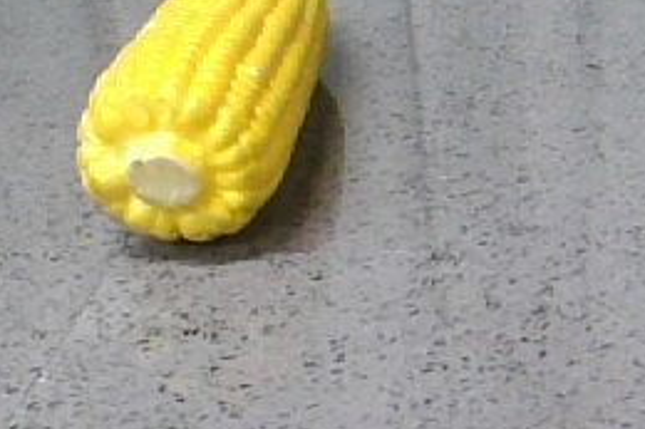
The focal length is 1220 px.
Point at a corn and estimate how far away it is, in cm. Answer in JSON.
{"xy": [194, 115], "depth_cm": 29.3}
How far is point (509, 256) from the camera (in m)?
0.306
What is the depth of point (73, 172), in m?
0.367
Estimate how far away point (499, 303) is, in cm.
28.6
